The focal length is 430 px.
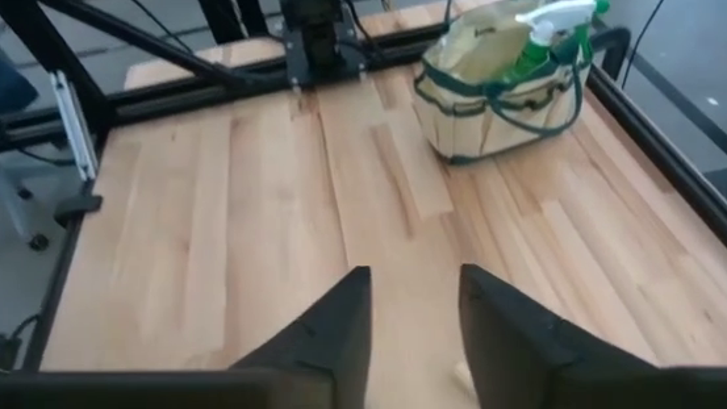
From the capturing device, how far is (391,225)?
1.642 feet

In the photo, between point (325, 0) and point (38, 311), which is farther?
point (325, 0)

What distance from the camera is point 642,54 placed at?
199.2 centimetres

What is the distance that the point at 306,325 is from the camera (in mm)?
71

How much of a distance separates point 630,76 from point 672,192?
1763 mm

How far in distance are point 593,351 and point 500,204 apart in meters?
0.453

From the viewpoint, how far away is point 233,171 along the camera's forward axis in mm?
593

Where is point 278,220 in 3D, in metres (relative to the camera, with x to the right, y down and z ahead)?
(-0.105, 0.020, 0.528)

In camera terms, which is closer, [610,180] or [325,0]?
[610,180]

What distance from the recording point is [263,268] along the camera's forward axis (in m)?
0.486

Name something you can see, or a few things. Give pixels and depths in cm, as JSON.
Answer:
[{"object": "green spray bottle", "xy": [552, 28], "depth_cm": 46.1}]

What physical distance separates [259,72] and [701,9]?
2538 millimetres

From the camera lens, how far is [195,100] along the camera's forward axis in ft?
2.259

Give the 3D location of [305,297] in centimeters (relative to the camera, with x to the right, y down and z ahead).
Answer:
(-6.1, 10.0, 45.5)

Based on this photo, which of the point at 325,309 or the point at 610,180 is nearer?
the point at 325,309

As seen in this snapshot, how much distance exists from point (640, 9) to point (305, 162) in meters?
2.473

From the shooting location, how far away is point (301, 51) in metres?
0.709

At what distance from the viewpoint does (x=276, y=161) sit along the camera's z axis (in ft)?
1.953
